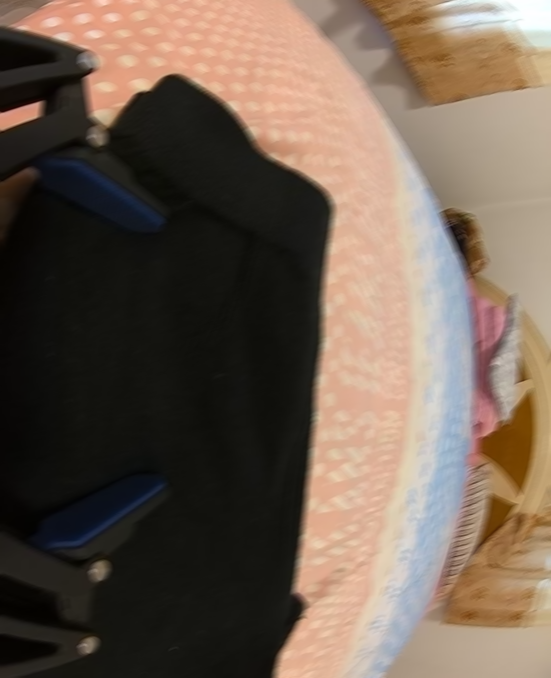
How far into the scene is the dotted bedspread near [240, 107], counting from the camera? Approximately 16.2cm.
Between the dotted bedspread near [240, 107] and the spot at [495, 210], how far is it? Approximately 209.6cm.
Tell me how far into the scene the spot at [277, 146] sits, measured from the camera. Approximately 17.2cm.
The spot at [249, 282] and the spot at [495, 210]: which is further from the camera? The spot at [495, 210].
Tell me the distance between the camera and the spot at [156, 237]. Approximately 10.2cm.
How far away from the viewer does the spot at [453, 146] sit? Approximately 117.7cm.
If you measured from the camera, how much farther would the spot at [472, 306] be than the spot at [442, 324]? Approximately 60.9cm.
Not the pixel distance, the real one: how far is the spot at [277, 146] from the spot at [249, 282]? Approximately 10.9cm.
